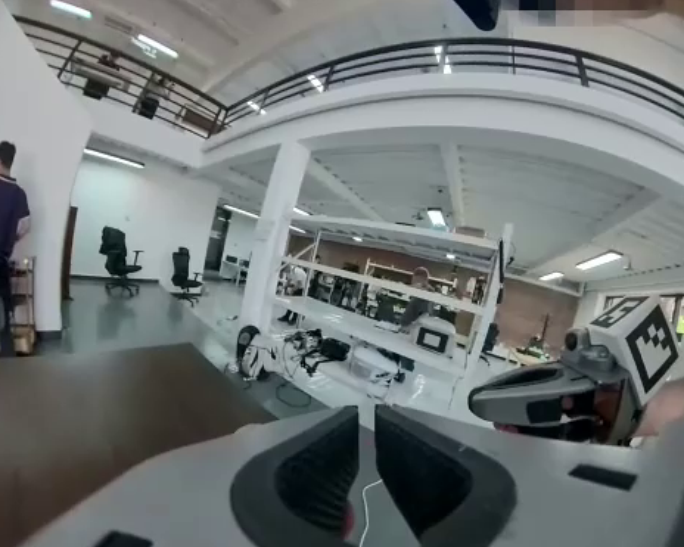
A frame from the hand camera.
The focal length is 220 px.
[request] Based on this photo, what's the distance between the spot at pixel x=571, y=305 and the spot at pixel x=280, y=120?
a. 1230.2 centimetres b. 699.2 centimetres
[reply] b
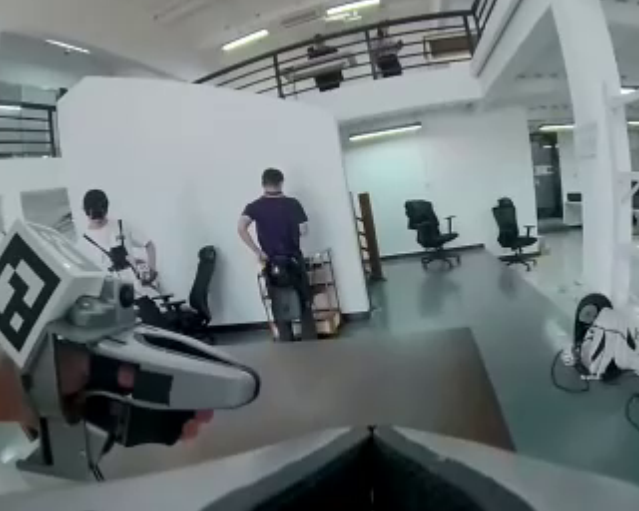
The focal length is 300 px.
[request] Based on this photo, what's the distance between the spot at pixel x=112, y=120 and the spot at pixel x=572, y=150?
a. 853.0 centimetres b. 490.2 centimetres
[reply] a
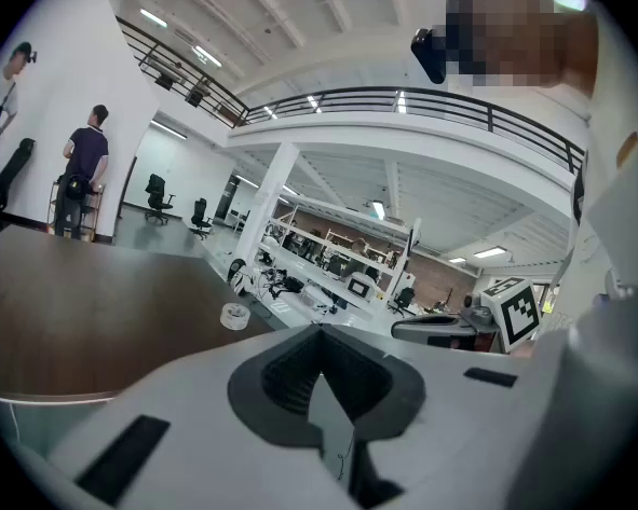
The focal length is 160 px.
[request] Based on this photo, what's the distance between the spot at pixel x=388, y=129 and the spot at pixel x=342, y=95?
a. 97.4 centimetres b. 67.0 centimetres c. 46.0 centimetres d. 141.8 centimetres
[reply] d
